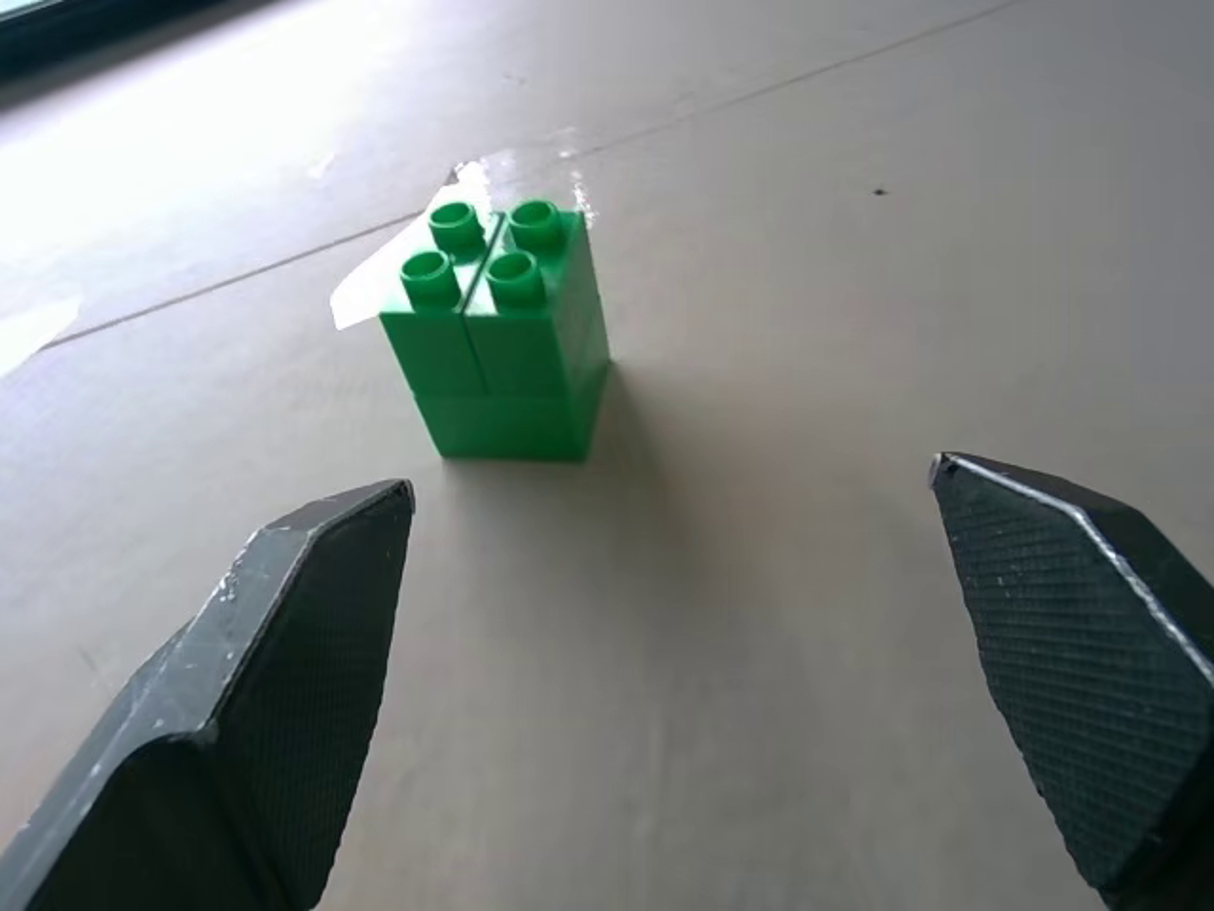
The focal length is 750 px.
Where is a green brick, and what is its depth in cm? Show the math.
Position in the image: (528, 321)
Edges: (513, 210), (548, 395)
Apparent size = √((548 − 513)² + (395 − 210)²) = 188 px
True size ≈ 3.4 cm
Depth = focal length × true size / apparent size = 750 × 3.4 / 188 = 13.6 cm
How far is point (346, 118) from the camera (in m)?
0.278
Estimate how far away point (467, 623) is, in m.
0.125
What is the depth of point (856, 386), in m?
0.150
